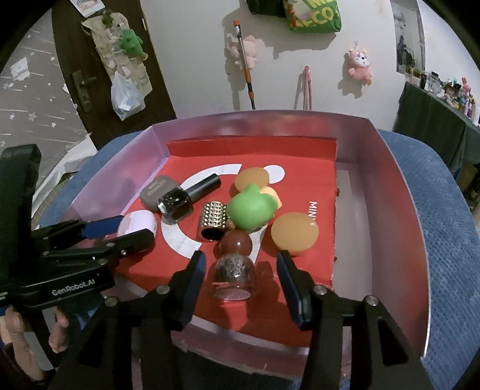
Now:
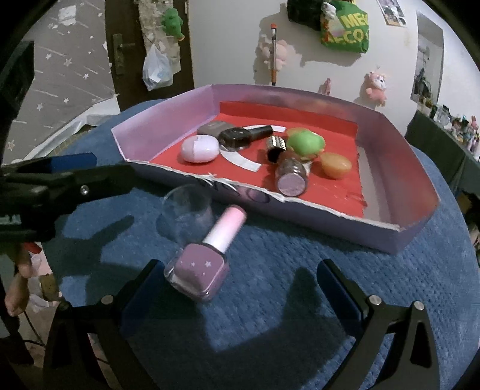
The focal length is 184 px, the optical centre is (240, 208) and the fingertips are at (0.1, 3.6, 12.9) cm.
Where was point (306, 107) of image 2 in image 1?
[269, 130]
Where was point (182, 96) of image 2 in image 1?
[124, 150]
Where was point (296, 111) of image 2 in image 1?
[256, 138]
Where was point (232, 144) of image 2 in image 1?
[169, 215]
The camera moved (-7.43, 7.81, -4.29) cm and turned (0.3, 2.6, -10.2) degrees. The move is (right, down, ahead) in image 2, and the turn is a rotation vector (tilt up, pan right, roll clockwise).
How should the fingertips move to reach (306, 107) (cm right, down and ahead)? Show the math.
Same point in image 1: (269, 130)
Lens distortion: too large to triangulate
Estimated depth ≈ 25.9 cm
Right of the camera ≈ 11.0 cm
Down from the camera ≈ -16.8 cm
From the fingertips = (right, down, depth) - fingertips = (11.0, -16.8, 25.9) - (0.1, 3.6, 12.9) = (10.9, -20.4, 13.0) cm
Between the fingers? no
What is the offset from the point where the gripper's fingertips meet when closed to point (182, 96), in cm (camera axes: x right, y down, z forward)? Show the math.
Same point in image 1: (124, 150)
Lens distortion: too large to triangulate
Estimated depth ≈ 24.8 cm
Right of the camera ≈ -9.4 cm
Down from the camera ≈ -18.1 cm
From the fingertips = (right, down, depth) - fingertips = (-9.4, -18.1, 24.8) - (0.1, 3.6, 12.9) = (-9.5, -21.7, 11.9) cm
Between the fingers? no
